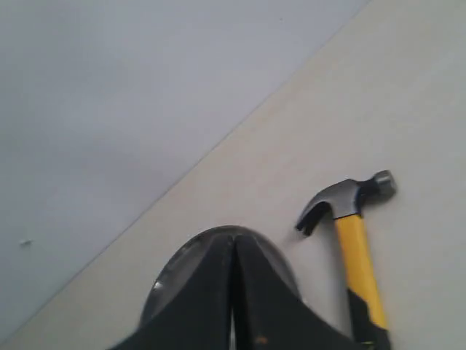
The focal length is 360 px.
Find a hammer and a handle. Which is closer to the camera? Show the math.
Hammer: at (344, 198), depth ≈ 36.9 cm
Handle: at (366, 310), depth ≈ 30.7 cm
Compare the depths: 30.7 < 36.9
Answer: handle
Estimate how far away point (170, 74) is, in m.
0.50
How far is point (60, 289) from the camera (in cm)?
73.9
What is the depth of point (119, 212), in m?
0.65
